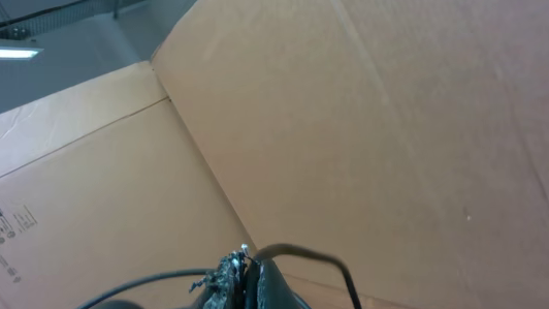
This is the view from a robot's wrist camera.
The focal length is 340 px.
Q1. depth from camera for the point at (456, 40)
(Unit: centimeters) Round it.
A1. 39

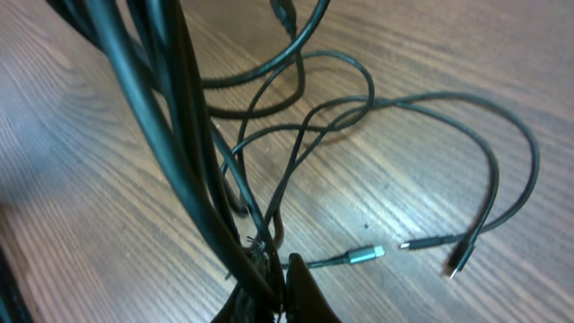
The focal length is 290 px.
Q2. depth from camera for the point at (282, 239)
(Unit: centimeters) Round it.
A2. 26

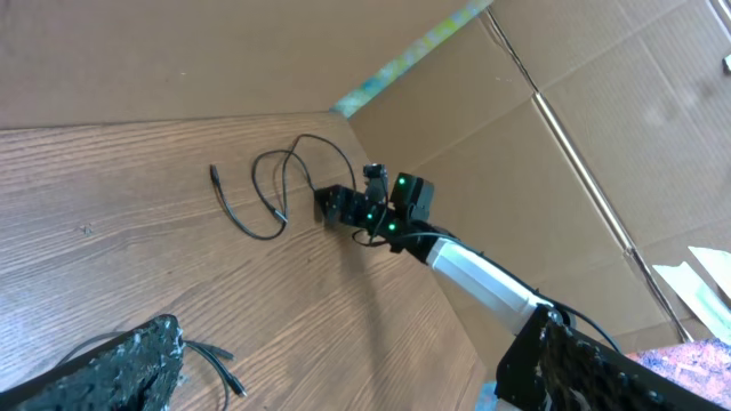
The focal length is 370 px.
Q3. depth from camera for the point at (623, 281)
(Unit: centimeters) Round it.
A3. 79

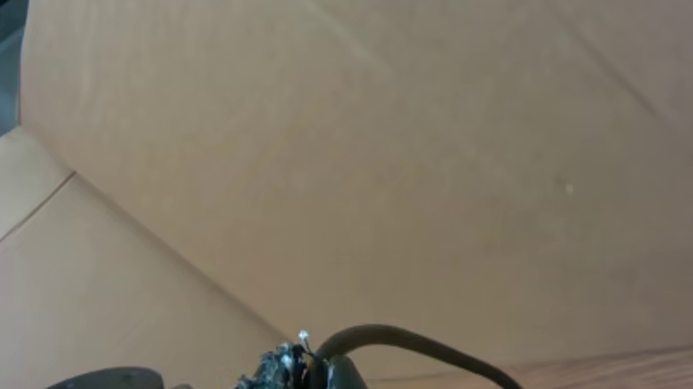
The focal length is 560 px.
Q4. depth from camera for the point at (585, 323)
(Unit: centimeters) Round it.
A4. 60

